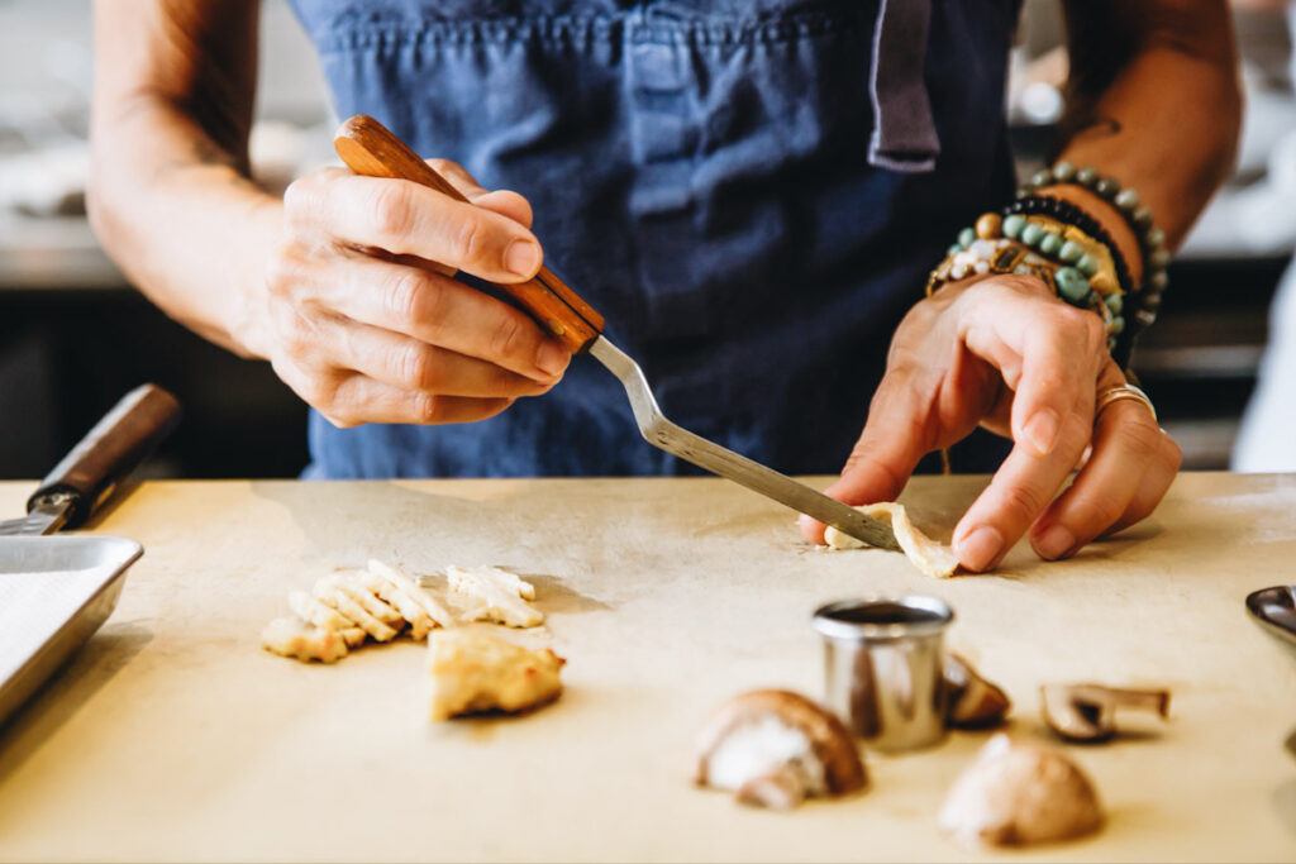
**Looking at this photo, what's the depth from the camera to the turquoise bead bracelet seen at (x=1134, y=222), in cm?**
73.8cm

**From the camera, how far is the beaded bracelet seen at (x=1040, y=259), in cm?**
70.4cm

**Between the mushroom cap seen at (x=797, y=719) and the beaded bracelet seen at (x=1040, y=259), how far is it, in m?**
0.302m

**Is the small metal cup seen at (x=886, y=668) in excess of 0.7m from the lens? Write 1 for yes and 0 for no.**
0

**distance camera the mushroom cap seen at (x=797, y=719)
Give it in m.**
0.466m

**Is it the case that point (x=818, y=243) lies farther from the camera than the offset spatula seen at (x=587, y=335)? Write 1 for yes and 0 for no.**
1

